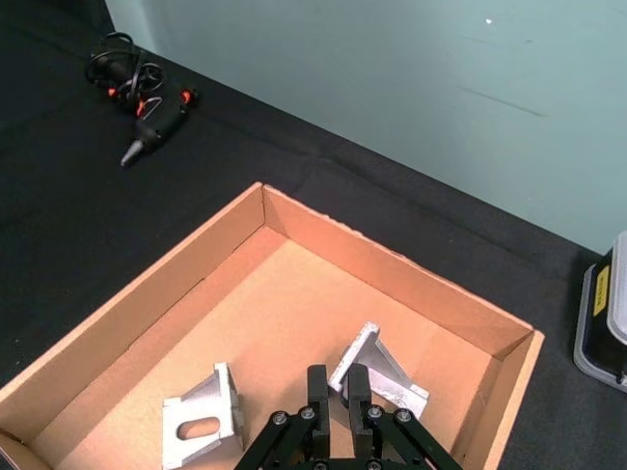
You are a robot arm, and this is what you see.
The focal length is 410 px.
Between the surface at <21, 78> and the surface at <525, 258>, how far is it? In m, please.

approx 0.531 meters

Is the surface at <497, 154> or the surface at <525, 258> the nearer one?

That would be the surface at <525, 258>.

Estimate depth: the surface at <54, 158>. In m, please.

I'd estimate 0.355 meters.

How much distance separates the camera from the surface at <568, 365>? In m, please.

Looks like 0.255 meters.

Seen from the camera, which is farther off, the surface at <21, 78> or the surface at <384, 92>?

The surface at <384, 92> lies farther out.

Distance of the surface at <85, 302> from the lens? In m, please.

About 0.263 meters from the camera.

